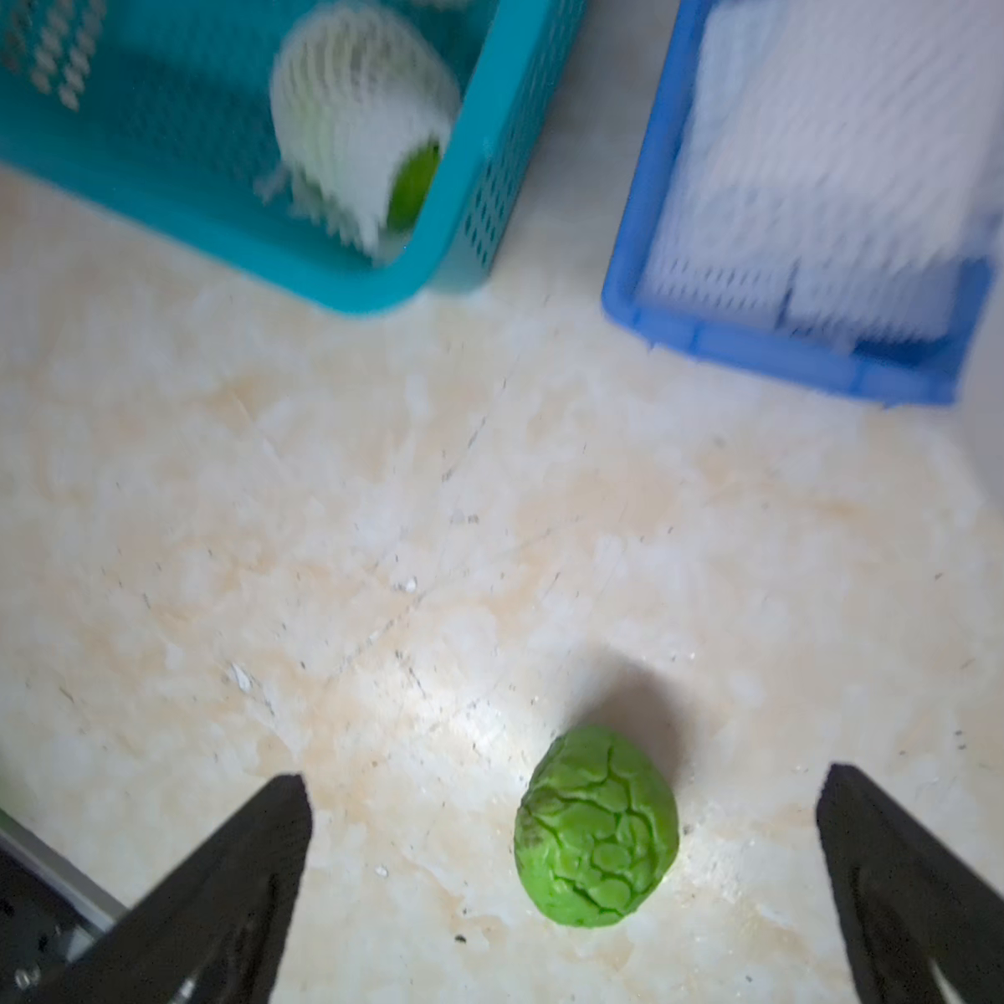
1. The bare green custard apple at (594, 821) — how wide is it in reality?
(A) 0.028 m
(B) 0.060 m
B
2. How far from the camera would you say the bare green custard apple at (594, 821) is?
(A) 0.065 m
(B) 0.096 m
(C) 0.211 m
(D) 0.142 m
C
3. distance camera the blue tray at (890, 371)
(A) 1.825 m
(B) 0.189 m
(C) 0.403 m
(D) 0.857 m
B
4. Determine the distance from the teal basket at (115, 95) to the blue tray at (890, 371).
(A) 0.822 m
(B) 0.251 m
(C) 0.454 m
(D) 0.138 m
C
